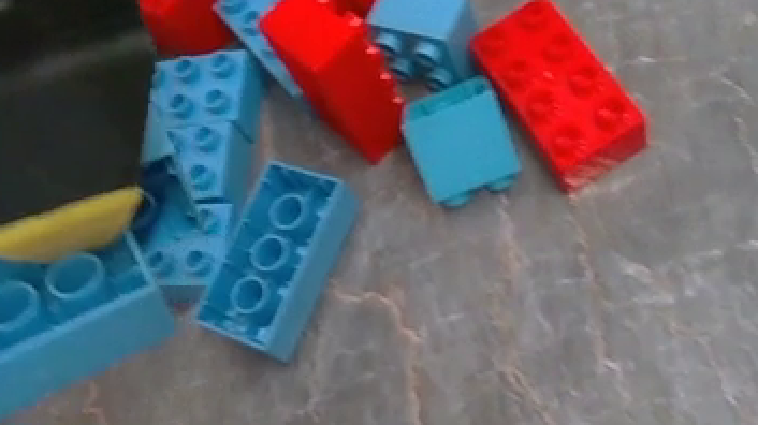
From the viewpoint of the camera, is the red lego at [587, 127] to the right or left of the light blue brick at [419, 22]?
right
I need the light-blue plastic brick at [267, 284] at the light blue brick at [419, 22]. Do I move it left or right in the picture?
right
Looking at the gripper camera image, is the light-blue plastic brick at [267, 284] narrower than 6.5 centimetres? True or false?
True
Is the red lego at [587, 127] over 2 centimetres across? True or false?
True
